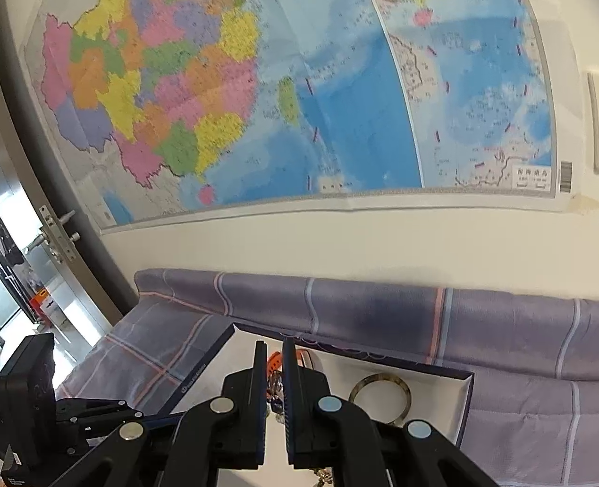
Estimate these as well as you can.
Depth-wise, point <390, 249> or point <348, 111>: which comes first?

Point <348, 111>.

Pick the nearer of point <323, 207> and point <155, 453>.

Point <155, 453>.

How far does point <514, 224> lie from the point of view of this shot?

Around 8.5 in.

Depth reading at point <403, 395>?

Around 9.3 in.

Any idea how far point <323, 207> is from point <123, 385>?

Around 15.3 in.

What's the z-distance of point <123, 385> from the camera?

Around 13.5 in.

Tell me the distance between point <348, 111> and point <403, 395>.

Around 10.4 in.

